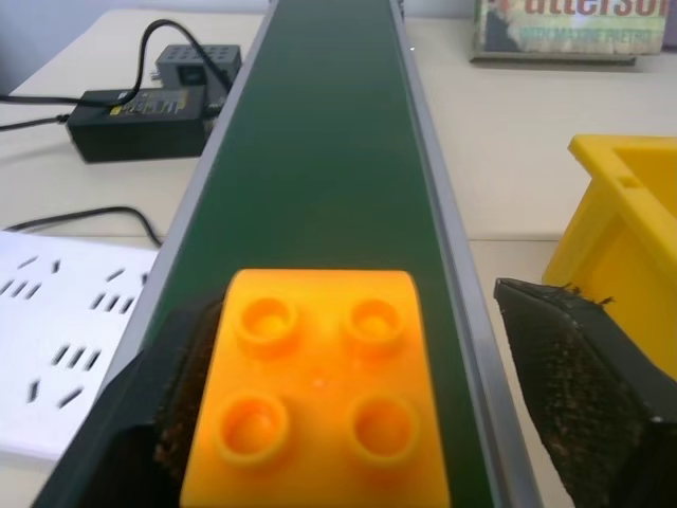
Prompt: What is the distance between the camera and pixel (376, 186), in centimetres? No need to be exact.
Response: 15

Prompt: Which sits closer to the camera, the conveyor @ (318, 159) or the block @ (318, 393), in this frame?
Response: block

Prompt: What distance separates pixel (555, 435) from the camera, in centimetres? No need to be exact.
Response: 8

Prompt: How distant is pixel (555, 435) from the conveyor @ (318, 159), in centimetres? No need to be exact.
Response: 12

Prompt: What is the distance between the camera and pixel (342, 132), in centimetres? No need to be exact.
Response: 18

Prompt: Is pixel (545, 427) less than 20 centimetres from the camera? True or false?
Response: True.

